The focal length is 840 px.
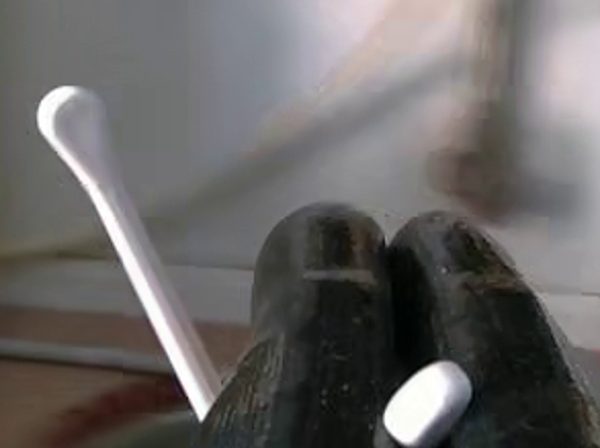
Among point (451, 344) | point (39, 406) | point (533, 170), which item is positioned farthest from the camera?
point (533, 170)

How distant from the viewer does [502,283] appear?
7.6 cm

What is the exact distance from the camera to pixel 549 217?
1.635ft

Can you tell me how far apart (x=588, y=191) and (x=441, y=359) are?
1.499 feet

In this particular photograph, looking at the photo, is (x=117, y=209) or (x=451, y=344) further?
(x=117, y=209)

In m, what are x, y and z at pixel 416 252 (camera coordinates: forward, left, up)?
(0.085, -0.012, -0.003)

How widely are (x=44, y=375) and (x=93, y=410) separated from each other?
4.0 centimetres

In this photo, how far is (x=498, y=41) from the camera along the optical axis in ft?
1.532

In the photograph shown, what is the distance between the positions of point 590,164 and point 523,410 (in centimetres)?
45.8

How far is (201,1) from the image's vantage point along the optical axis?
46.7cm

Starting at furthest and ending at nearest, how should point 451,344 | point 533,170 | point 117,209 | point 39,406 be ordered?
point 533,170 → point 39,406 → point 117,209 → point 451,344

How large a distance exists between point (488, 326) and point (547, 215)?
1.477 ft

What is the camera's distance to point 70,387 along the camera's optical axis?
0.437m

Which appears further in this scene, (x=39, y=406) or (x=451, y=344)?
(x=39, y=406)

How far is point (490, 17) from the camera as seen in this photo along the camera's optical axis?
43.7 centimetres

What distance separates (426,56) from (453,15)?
2.8 cm

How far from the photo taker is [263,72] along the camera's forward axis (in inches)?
18.77

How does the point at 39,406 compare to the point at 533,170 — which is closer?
the point at 39,406

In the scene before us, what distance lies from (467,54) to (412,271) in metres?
0.409

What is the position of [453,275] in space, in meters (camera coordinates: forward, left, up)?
(0.077, -0.014, -0.005)

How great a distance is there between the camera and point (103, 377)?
17.63 inches

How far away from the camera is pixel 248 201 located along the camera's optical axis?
498mm

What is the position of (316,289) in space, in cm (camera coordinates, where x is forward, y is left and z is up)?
(7.4, -0.1, -0.6)
